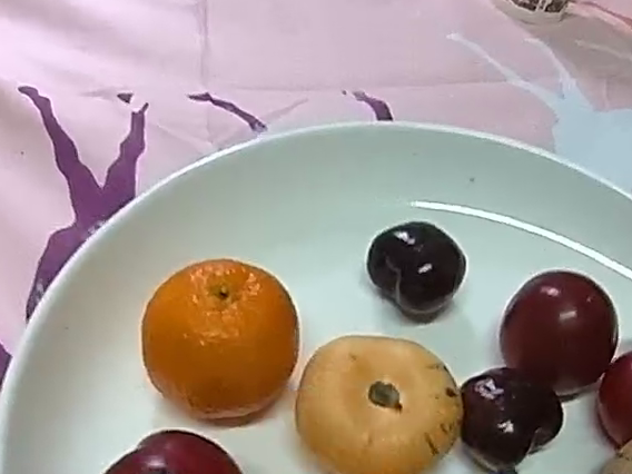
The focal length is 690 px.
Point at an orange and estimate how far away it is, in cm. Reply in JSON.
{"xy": [219, 329], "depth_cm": 18.3}
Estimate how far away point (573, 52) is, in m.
0.367
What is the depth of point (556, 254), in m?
0.252
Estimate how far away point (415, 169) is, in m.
0.256
